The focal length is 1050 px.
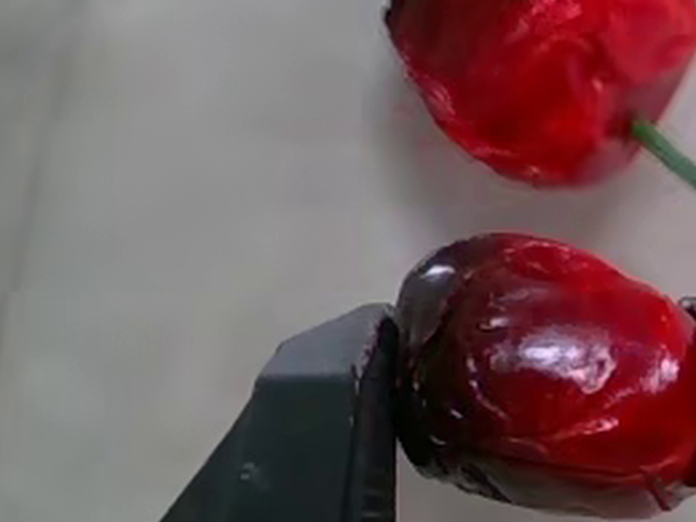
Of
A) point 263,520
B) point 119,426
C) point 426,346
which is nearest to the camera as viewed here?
point 263,520

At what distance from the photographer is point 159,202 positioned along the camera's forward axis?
0.123m

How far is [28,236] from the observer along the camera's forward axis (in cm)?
12.4

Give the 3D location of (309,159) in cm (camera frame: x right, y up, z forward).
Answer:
(-0.4, 1.2, 12.2)

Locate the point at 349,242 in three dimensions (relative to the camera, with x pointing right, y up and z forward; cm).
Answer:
(0.0, 0.2, 12.2)

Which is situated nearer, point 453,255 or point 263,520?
point 263,520

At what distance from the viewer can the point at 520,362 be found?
0.084m

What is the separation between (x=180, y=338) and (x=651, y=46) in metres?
0.062

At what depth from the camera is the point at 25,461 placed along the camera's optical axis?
123mm

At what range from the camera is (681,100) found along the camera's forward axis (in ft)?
0.396

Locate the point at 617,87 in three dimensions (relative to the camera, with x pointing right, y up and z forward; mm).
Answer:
(27, 18, 104)

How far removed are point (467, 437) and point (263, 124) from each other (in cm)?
5.1

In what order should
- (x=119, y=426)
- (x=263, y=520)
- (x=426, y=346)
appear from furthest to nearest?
1. (x=119, y=426)
2. (x=426, y=346)
3. (x=263, y=520)

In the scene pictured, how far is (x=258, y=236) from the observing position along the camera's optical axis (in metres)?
0.122

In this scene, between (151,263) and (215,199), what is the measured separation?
0.010 meters

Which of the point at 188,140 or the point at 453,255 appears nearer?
the point at 453,255

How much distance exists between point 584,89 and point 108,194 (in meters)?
0.056

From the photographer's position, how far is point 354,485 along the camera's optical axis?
0.069 metres

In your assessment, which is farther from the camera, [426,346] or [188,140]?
[188,140]

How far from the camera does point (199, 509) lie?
69mm

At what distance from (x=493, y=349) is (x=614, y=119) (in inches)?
1.29

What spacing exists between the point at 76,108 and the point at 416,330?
0.054 m

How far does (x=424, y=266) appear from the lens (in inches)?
3.89
